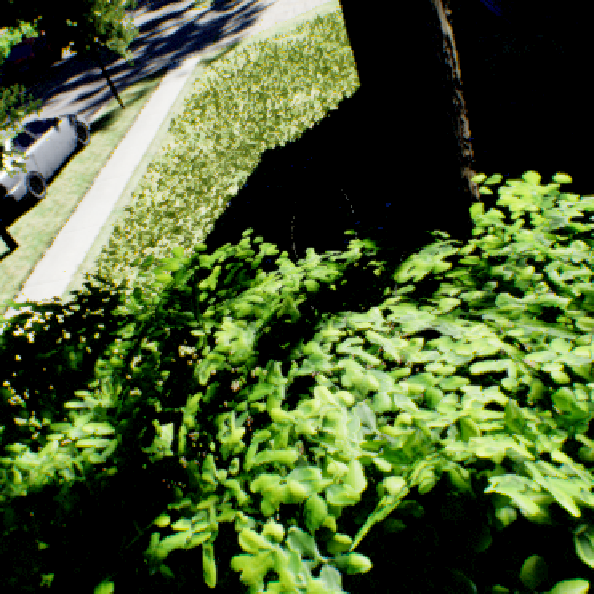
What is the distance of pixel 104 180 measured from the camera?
12.7 meters

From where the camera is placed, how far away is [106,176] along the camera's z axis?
42.1ft

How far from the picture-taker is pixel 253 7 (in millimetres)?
23159

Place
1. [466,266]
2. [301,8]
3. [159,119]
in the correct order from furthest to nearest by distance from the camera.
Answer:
1. [301,8]
2. [159,119]
3. [466,266]

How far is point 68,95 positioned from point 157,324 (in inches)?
901

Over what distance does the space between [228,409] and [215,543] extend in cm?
64

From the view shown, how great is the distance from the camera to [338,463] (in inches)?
70.0

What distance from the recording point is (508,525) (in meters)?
1.87

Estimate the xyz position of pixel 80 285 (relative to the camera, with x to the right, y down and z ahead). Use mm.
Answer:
(-4011, -223, 9353)

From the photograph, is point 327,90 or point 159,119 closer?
point 327,90

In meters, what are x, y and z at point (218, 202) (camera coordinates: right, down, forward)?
(-1.59, -1.91, 10.09)

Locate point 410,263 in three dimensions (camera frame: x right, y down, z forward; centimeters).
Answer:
(59, -18, 269)

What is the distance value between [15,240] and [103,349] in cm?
971

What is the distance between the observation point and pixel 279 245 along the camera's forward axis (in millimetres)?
8040

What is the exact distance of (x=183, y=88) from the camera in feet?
54.6

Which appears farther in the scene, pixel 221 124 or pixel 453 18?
pixel 221 124

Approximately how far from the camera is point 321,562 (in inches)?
69.7

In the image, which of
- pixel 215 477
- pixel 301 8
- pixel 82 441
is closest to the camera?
pixel 215 477

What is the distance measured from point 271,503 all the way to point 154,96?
58.1 feet

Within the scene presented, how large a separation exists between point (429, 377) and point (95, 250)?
927 cm

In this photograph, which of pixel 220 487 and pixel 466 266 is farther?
pixel 466 266

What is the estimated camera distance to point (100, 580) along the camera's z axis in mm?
1931

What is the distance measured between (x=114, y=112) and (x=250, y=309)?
16391 mm
